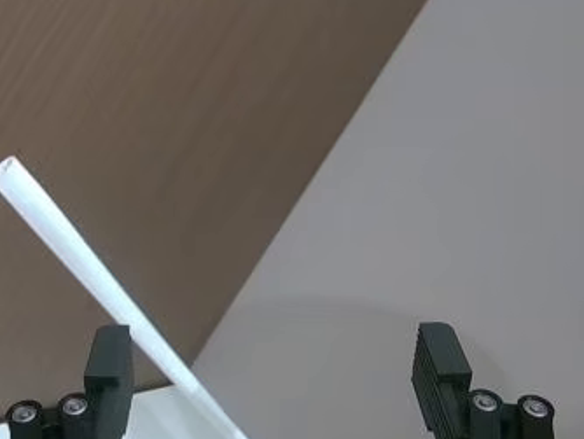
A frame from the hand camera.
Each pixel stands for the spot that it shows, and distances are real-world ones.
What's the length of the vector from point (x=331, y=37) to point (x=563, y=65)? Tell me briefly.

~24.5 cm

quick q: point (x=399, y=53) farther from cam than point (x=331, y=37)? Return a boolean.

True

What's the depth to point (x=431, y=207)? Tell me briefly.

Roughly 75.8 cm.

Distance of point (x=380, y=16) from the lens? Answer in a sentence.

The depth is 70.7 cm.

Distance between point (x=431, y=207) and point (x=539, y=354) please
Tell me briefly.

About 18.5 cm apart.

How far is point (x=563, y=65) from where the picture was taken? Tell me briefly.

Approximately 70.8 cm.

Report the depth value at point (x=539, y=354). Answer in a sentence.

Its depth is about 71.4 cm.

